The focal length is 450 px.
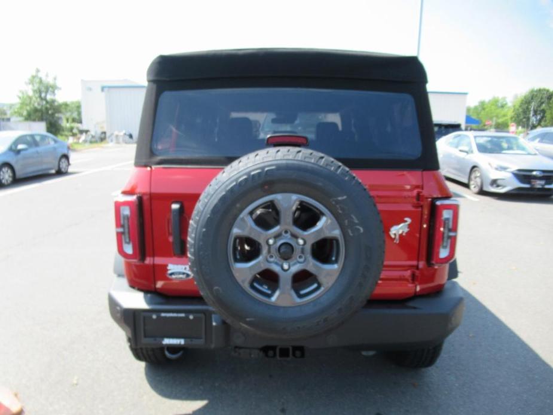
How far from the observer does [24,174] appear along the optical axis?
12.8m

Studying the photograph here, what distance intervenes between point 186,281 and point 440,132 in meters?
16.3

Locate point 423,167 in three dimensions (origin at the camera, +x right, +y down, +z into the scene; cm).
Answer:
(84, -23, 255)

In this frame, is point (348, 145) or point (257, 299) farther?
point (348, 145)

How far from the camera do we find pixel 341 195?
6.90 ft

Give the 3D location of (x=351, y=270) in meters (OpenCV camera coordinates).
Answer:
(0.36, 0.30, 2.15)

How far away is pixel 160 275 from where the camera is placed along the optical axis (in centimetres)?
256

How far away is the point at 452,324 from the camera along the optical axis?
254 centimetres

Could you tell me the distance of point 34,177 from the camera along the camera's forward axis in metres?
14.0

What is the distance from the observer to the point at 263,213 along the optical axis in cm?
229

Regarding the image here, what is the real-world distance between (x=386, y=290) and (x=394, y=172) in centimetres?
68

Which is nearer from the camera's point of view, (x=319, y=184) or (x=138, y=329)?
(x=319, y=184)

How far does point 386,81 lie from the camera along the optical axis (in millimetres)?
2609

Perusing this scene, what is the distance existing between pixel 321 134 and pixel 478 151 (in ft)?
32.2

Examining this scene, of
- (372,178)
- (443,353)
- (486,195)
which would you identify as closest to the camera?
(372,178)

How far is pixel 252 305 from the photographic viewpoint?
2182mm

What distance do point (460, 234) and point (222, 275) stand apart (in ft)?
19.6

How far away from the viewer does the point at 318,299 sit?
2.20 m

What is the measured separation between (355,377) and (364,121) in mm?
1769

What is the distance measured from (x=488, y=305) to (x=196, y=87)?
3568 mm

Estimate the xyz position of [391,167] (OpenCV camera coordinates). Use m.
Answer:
(0.65, -0.23, 2.53)

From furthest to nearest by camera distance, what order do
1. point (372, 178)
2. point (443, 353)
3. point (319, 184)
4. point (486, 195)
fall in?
point (486, 195), point (443, 353), point (372, 178), point (319, 184)

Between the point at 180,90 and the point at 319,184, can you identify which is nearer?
the point at 319,184
